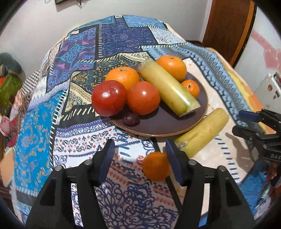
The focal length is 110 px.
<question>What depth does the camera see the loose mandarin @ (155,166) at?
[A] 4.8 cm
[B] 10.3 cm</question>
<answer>[B]</answer>
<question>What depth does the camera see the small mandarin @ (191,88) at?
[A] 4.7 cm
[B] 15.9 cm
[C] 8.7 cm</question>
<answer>[B]</answer>
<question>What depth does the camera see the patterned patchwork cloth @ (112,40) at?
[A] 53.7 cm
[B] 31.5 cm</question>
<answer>[B]</answer>
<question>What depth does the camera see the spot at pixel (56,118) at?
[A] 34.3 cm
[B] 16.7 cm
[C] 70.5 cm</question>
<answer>[B]</answer>
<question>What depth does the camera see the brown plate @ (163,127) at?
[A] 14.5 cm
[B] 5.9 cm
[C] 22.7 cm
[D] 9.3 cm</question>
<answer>[A]</answer>
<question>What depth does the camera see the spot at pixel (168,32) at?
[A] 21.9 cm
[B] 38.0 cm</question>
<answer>[B]</answer>
